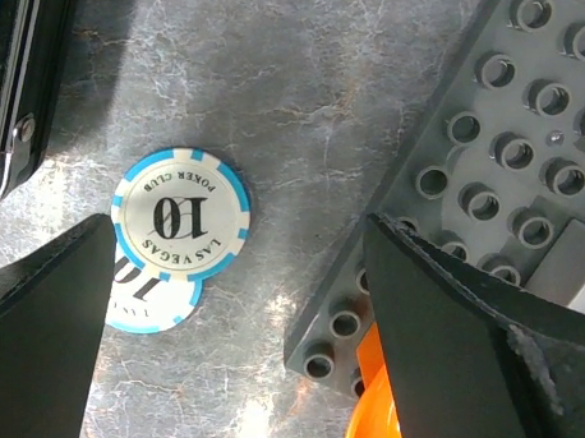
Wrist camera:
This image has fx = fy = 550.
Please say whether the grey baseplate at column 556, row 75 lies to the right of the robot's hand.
yes

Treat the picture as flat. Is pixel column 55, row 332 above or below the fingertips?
below

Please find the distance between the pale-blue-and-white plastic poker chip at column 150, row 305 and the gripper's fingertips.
44 millimeters

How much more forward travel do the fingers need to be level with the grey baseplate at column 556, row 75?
23 millimeters

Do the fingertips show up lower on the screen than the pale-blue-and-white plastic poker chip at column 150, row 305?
no

